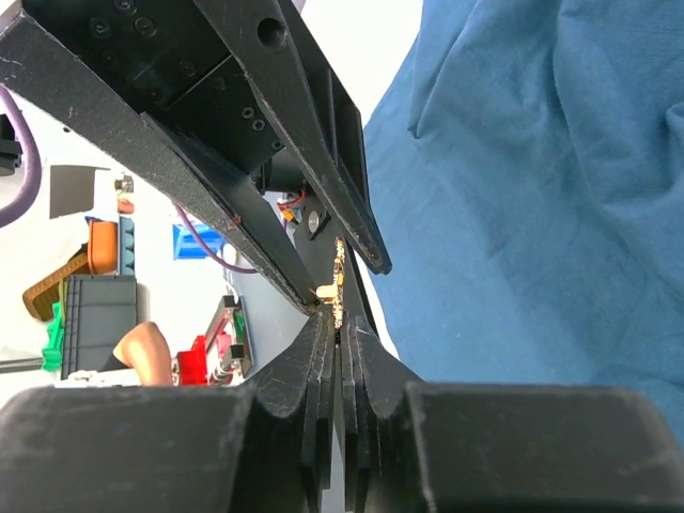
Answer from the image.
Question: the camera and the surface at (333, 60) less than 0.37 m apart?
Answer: Nope

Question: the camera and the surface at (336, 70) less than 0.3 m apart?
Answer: Nope

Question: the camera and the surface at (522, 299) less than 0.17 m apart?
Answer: Nope

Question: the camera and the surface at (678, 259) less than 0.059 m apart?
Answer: Nope

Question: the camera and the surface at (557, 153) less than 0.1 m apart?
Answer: Nope

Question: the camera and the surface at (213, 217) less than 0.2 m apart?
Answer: Yep

